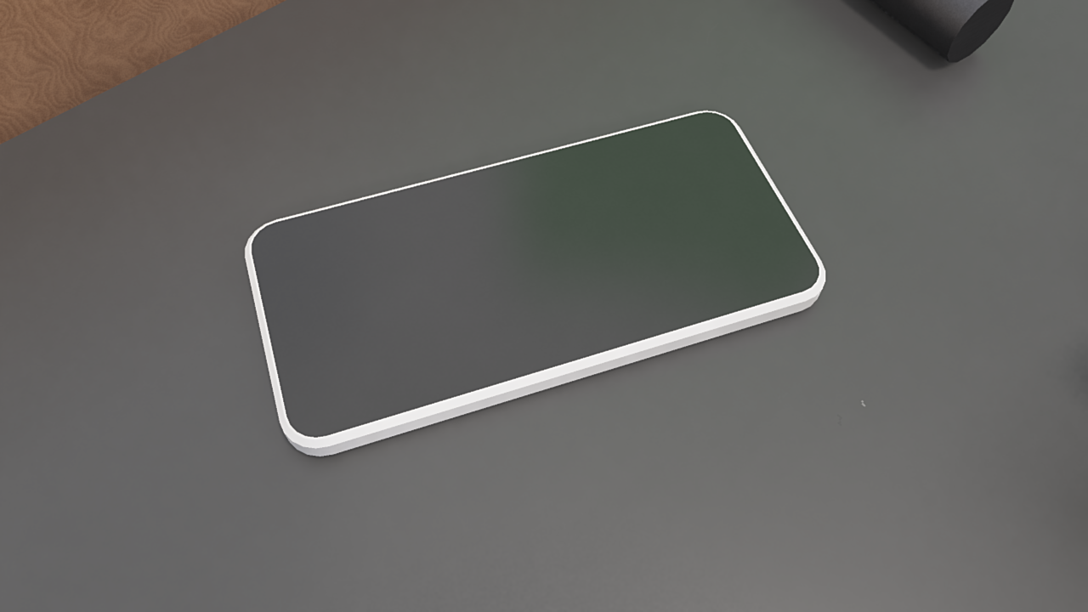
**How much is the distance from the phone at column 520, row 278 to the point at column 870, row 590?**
~11.3 cm

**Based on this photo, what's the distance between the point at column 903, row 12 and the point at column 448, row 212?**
~16.2 cm

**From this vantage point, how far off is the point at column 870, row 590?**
~20.6 cm

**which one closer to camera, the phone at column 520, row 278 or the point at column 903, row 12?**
the phone at column 520, row 278

